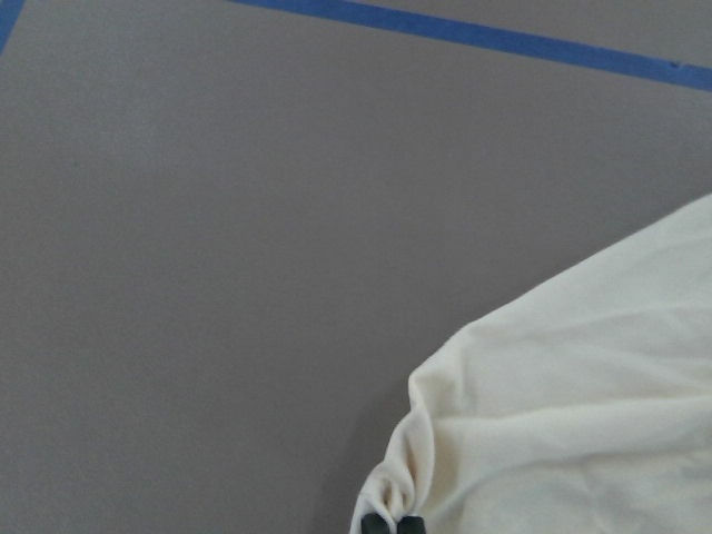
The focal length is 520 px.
Seen from the camera, the point at (x=336, y=136) lies at a depth of 19.8 cm.
The point at (x=435, y=297) sits 18.3 cm from the camera.
The estimated depth of the point at (x=575, y=49) from the camera is 20.3 cm.
Measured from the camera, the point at (x=513, y=368) is 17.0 cm away.
The point at (x=482, y=197) appears at a camera distance of 19.1 cm.
In camera coordinates, the point at (x=444, y=128) has a depth of 19.7 cm.
The scene depth at the point at (x=130, y=191) is 19.6 cm.
Measured point to point, the point at (x=482, y=197) and the point at (x=435, y=297) are 4.2 cm apart.
